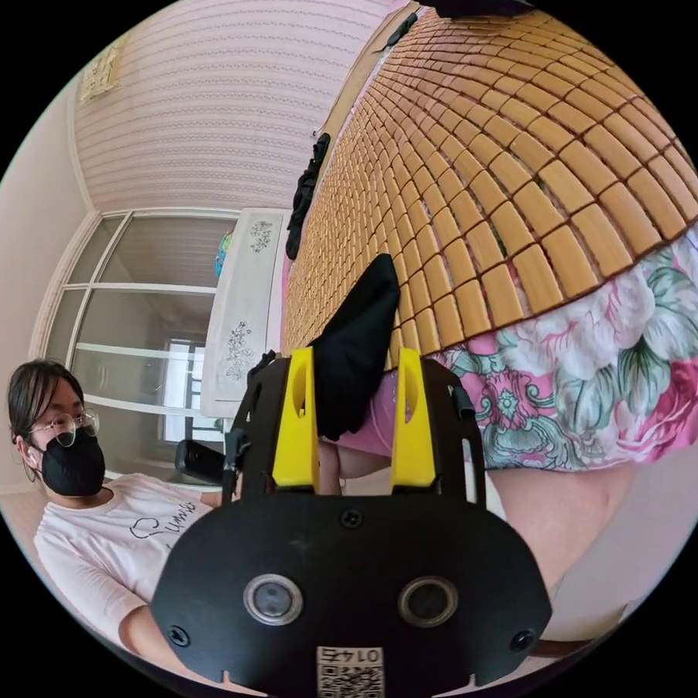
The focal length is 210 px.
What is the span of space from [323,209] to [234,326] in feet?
3.209

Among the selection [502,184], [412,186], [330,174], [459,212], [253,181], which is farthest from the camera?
[253,181]

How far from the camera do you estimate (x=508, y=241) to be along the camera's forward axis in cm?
9.5

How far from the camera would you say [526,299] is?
0.289 ft

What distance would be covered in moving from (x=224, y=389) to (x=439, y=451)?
1346 millimetres

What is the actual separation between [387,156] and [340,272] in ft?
0.698

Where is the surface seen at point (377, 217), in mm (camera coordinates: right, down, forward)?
(37, -169, 247)

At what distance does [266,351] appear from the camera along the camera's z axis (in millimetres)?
1272

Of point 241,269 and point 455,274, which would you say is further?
point 241,269

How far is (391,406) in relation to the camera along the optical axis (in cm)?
20.6

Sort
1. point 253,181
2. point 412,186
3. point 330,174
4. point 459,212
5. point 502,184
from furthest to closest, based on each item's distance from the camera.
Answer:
1. point 253,181
2. point 330,174
3. point 412,186
4. point 459,212
5. point 502,184

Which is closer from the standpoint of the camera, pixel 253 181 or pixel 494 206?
pixel 494 206

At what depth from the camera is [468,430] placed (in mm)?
71

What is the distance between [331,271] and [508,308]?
394mm

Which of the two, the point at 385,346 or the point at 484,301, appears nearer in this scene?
the point at 484,301

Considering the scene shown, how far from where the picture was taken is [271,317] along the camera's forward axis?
1.345 meters

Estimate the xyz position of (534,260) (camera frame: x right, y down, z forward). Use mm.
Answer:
(96, -46, 81)

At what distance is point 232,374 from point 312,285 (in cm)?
90.2

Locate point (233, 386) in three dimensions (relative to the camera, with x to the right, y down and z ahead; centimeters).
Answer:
(-68.9, 22.1, 116.7)

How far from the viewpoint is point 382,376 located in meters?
0.219

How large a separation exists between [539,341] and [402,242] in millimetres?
156

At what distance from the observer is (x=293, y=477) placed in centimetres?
5.9

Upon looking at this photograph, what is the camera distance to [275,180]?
1353mm
